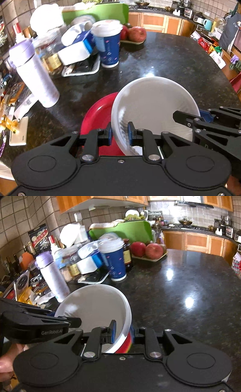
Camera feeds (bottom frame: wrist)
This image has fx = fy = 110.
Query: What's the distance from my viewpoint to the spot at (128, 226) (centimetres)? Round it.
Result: 57 centimetres.
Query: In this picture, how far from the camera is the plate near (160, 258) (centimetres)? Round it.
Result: 49 centimetres.
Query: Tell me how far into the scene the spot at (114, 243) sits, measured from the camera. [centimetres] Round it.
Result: 33 centimetres.
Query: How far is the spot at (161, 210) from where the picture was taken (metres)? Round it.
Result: 2.13 metres.
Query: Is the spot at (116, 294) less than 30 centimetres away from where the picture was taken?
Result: Yes.
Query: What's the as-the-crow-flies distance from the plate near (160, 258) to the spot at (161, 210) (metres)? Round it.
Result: 2.70 metres.
